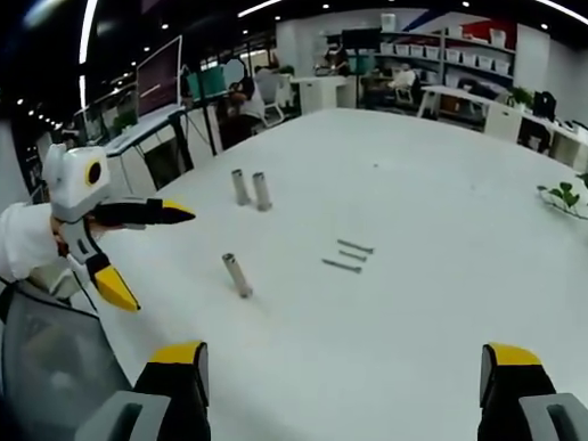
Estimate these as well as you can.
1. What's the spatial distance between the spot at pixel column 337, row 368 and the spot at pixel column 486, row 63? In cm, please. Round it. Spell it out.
five hundred forty-nine centimetres
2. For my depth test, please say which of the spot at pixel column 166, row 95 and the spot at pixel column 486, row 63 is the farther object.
the spot at pixel column 486, row 63
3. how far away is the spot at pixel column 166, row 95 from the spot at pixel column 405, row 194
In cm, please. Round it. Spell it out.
seventy-five centimetres
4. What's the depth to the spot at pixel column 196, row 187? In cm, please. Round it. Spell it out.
fifty-five centimetres
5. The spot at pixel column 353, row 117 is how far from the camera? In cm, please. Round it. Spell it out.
ninety centimetres
